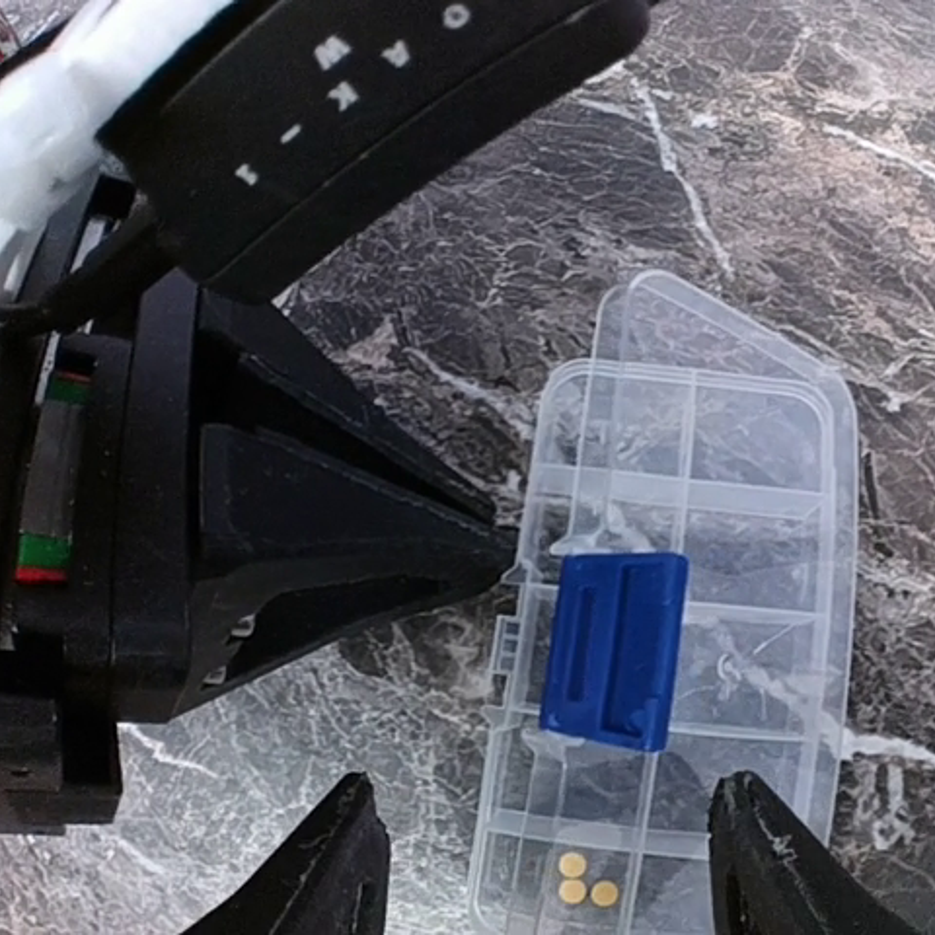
1. Suppose a robot drags the lid a little to the left. Relative to the image, is that away from the centre or toward the centre?
Toward the centre.
2. Sweeping a ruler's edge bottom-to-top across the picture, which object does it meet first, the small yellow pill at 571,891 or the lid?
The small yellow pill.
3. Would the lid be on the right or left hand side of a person looking over the camera's shoulder?
Right.
